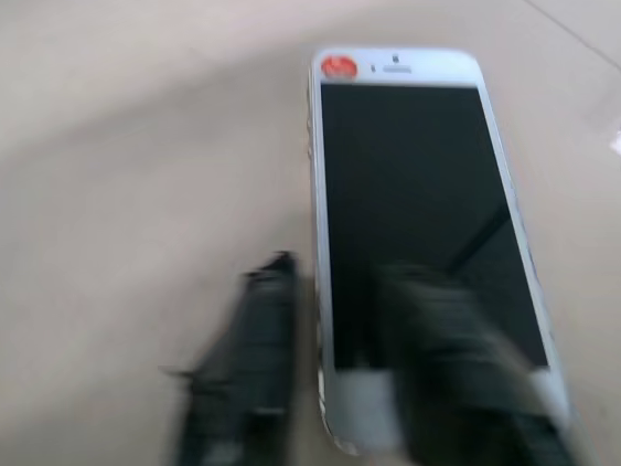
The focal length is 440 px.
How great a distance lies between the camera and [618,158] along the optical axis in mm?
139

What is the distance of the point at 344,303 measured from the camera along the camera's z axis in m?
0.10

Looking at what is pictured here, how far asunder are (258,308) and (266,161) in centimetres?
6.2

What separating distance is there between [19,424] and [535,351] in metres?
0.11

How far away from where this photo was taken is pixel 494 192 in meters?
0.12

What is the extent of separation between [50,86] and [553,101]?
0.542ft

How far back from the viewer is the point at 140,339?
99 mm

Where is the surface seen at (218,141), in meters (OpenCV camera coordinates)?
(-0.027, -0.027, 0.128)

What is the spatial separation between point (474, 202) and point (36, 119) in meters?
0.13

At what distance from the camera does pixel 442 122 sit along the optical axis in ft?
0.42

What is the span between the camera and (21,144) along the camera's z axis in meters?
0.12

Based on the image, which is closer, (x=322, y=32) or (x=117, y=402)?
(x=117, y=402)

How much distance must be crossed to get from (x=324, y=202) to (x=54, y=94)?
9.4 centimetres

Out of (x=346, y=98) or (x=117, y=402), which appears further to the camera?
(x=346, y=98)

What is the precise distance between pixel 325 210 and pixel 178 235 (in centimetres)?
3.9

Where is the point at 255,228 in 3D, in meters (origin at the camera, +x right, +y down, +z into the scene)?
(-0.015, -0.001, 0.116)

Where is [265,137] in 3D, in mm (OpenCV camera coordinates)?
(-14, -29, 131)

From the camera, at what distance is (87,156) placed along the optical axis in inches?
4.78

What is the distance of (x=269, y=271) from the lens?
9.0 cm

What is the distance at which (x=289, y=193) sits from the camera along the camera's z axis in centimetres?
12.4
